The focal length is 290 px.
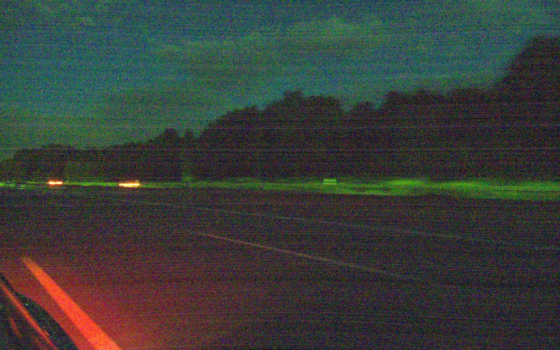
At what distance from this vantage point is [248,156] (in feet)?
232

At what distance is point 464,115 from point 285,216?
4324cm

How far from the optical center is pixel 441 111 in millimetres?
44662

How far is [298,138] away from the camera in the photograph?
200 ft

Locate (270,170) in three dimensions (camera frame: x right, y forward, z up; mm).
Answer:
(-1427, 77446, 922)

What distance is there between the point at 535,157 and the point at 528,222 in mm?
36904

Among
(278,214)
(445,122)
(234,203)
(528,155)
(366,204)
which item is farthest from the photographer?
(445,122)

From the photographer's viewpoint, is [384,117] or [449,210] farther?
[384,117]

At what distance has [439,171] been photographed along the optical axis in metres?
33.8

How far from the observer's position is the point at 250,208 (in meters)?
13.5

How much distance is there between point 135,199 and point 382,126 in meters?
47.9

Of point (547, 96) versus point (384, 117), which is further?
point (384, 117)

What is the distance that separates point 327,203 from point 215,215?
4443mm

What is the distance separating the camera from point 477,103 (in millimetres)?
42635

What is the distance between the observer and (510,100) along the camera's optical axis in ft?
128

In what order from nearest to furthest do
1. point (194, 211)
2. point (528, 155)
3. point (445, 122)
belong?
1. point (194, 211)
2. point (528, 155)
3. point (445, 122)

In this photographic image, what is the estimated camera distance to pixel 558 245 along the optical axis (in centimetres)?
584

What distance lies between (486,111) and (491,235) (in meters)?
41.5

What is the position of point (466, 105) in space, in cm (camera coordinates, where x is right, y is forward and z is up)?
(2872, 4370, 1002)

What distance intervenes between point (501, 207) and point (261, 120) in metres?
70.4

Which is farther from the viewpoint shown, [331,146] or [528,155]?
[331,146]

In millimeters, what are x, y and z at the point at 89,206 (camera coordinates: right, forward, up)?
(-10354, 16222, -1783)

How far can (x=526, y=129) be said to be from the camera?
3489cm
